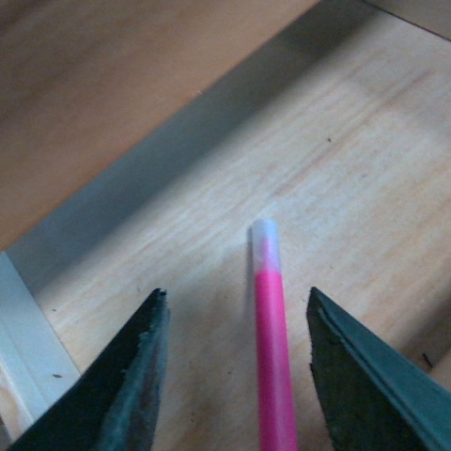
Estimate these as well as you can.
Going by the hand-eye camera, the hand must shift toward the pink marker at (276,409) down.
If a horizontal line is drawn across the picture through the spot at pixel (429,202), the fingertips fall below it.
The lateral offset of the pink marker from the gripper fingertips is 2.2 centimeters right.
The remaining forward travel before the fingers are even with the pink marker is 1.1 centimeters.
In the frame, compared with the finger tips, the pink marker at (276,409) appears lower.
